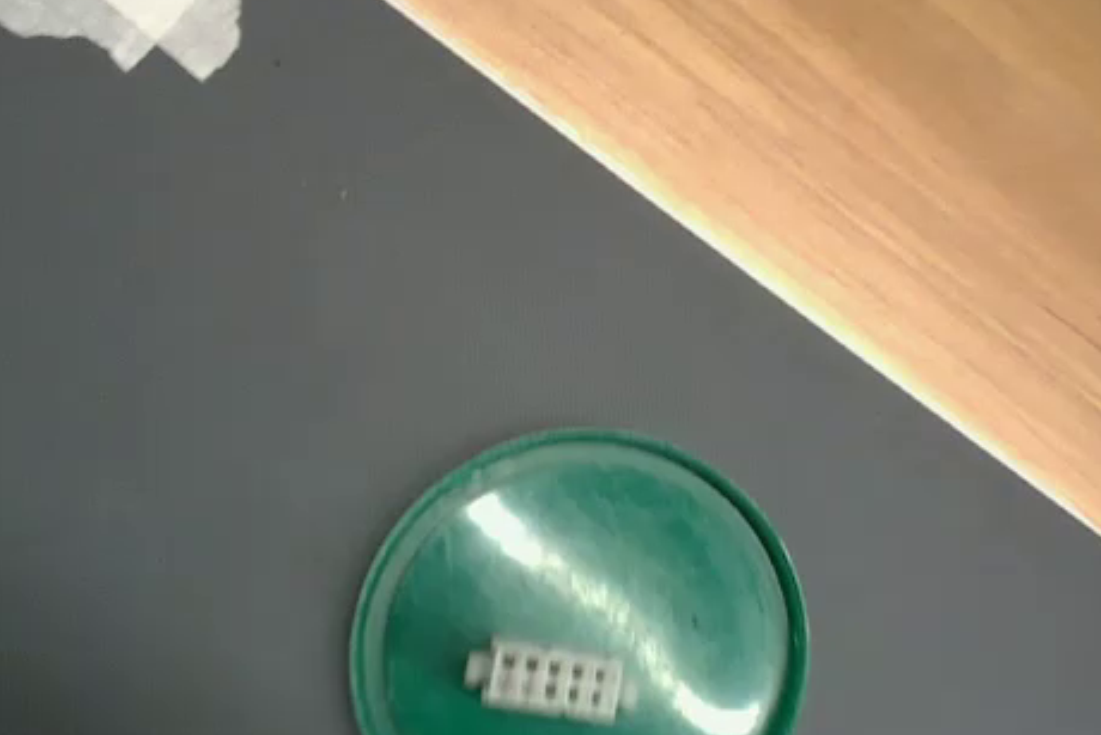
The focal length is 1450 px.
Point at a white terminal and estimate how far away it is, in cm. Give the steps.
Pixel: (522, 678)
Edges: (465, 669), (631, 692)
Size in the image = √((631 − 465)² + (692 − 669)²) = 168 px
Actual size ≈ 3.3 cm
Depth = focal length × actual size ÷ size in the image = 1450 × 3.3 ÷ 168 = 28.5 cm
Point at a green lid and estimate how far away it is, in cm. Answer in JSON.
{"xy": [582, 630], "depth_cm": 28.9}
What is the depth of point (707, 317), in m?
0.299
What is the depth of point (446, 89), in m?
0.288
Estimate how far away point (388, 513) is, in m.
0.283
